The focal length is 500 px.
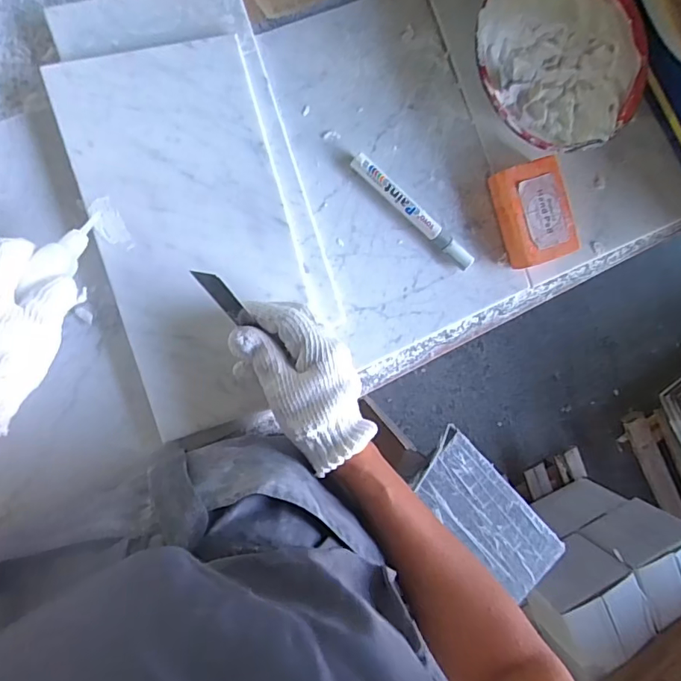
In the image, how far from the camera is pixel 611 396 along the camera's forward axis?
4.936 ft

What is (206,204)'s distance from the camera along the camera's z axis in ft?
1.338

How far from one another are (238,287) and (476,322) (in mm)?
239

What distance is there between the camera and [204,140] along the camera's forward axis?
406 mm

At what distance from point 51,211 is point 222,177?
138 mm

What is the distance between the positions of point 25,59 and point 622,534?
4.023 ft

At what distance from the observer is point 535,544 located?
2.308 ft

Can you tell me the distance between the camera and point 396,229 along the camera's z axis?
1.534 ft

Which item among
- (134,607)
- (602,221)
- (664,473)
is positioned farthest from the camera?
(664,473)

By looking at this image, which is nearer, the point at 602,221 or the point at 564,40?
the point at 564,40

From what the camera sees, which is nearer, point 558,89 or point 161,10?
point 161,10

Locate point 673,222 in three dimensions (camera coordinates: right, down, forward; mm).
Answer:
(373, -132, 558)

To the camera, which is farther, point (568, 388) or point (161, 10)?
point (568, 388)

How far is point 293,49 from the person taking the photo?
43.7cm

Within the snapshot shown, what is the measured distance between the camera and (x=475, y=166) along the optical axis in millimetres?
481

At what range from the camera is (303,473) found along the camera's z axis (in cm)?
35.9

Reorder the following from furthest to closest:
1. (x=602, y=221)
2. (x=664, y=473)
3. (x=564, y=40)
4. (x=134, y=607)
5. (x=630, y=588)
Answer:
1. (x=664, y=473)
2. (x=630, y=588)
3. (x=602, y=221)
4. (x=564, y=40)
5. (x=134, y=607)

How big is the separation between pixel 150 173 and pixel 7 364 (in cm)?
18.8

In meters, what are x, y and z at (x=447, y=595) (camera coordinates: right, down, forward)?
(0.075, 0.178, 0.348)

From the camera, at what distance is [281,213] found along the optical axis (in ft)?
1.387

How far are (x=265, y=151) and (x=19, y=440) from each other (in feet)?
1.018

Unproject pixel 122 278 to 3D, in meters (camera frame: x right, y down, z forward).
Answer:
(-0.174, -0.050, 0.398)

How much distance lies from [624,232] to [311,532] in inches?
17.98
